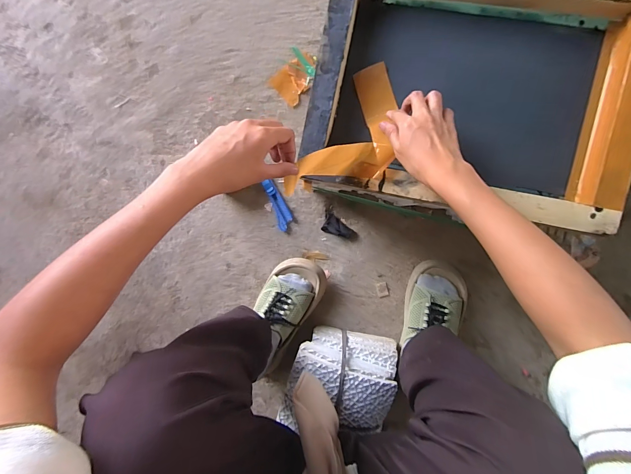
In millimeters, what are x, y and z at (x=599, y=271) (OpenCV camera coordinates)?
(524, 63, 605)

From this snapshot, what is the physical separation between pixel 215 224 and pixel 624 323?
2.004 feet

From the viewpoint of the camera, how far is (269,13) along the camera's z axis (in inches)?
24.91

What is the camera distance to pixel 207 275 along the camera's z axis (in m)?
0.680

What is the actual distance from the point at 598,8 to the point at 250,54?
0.543m

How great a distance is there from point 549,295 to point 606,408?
0.083 metres

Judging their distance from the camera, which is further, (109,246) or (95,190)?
(95,190)

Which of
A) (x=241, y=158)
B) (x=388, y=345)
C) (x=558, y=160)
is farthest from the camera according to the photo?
(x=388, y=345)

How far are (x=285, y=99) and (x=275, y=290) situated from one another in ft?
1.208

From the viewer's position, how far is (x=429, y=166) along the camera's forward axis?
36.6 centimetres

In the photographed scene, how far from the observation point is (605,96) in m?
0.425

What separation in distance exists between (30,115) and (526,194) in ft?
3.116

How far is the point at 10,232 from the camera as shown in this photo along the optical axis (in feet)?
2.424

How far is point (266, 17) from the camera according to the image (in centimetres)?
63.3

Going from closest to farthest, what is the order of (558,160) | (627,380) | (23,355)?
1. (627,380)
2. (23,355)
3. (558,160)

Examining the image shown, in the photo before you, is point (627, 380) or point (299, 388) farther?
point (299, 388)

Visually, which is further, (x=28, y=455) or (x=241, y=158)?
(x=241, y=158)

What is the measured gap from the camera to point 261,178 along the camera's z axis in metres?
0.345

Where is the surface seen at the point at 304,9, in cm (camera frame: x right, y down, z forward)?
(-2.1, -43.5, 62.6)

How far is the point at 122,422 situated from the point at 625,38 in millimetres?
670

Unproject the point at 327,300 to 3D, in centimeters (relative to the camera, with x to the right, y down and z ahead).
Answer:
(2.3, 12.3, 63.7)

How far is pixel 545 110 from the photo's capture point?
460mm

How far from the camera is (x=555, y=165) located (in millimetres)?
453
